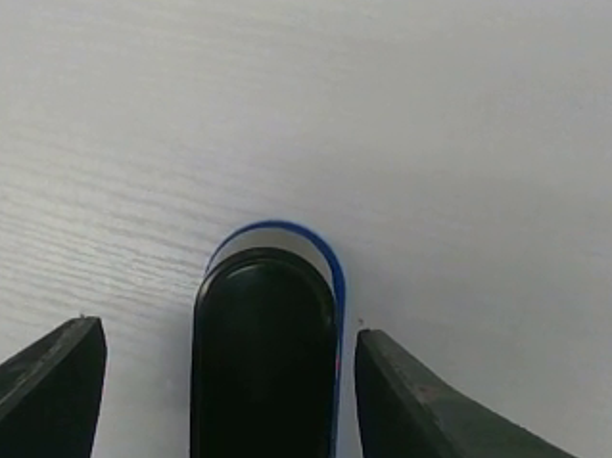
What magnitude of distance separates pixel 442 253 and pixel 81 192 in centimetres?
9.7

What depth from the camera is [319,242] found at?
197 millimetres

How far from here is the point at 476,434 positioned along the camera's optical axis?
0.090m

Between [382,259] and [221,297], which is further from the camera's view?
[382,259]

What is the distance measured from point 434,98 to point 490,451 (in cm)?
13.3

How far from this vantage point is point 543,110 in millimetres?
204

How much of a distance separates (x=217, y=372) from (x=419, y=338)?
0.250ft

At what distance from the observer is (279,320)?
138 millimetres

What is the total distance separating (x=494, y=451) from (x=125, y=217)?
0.136 meters

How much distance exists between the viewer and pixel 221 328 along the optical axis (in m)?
0.138

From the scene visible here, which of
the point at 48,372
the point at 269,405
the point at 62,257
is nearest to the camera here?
the point at 48,372

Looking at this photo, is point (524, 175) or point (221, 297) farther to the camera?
point (524, 175)

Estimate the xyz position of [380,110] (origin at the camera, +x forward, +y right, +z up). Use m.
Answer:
(0.203, 0.019, 0.031)

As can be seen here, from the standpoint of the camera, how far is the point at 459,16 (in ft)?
0.672

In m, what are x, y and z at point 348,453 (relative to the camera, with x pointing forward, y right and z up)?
(0.196, 0.011, -0.059)

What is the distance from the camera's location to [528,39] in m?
0.205

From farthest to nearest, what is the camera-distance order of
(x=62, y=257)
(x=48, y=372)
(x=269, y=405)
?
(x=62, y=257)
(x=269, y=405)
(x=48, y=372)

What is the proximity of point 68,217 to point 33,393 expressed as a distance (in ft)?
0.339

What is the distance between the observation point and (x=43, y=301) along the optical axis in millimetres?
197

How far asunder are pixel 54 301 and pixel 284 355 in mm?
86

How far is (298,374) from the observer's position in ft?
0.454

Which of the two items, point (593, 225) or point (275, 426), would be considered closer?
point (275, 426)

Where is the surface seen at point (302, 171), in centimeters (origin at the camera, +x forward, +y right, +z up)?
(20.1, -0.1, 1.5)
